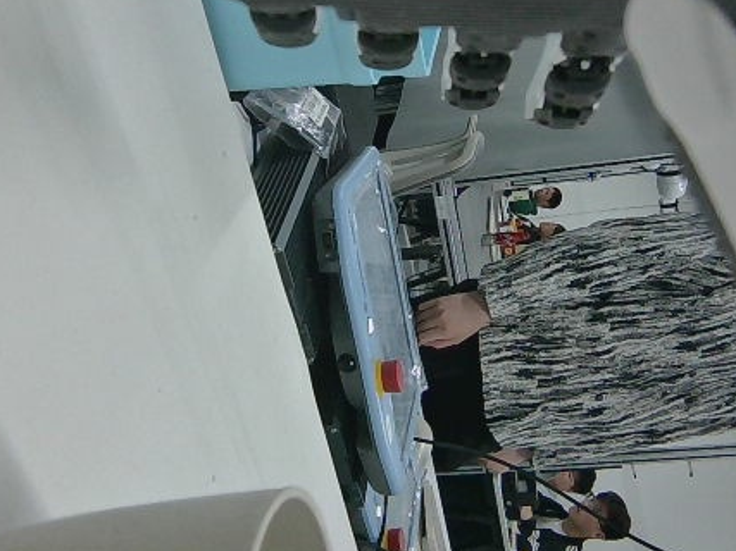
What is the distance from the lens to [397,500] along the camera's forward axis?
1028 millimetres

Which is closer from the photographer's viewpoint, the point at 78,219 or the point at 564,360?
the point at 78,219

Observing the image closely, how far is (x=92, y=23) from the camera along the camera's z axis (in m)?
0.334

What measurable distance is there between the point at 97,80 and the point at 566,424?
139.1 centimetres

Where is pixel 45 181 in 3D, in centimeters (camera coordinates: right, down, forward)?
(-11.9, -3.5, 29.7)

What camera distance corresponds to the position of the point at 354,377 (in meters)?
0.696

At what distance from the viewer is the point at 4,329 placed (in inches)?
10.63

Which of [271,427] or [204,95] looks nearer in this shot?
[204,95]

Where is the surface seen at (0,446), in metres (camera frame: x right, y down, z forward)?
(-0.118, 0.055, 0.265)

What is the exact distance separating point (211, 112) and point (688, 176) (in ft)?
1.267

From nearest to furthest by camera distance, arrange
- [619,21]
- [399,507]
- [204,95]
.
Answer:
1. [619,21]
2. [204,95]
3. [399,507]

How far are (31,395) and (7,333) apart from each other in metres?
0.024

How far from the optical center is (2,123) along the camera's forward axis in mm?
275

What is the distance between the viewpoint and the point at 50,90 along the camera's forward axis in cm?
30.4

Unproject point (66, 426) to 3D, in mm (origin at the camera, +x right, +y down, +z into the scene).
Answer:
(-110, 55, 299)

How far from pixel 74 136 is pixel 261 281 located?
0.662ft

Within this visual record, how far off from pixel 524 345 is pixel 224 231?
1173 millimetres

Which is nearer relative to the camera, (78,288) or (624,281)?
(78,288)

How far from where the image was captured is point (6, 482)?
266 mm

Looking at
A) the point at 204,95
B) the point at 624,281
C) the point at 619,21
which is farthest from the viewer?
the point at 624,281

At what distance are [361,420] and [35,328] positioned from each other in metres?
0.467

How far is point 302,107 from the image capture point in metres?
0.753

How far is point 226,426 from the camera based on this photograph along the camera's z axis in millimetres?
435
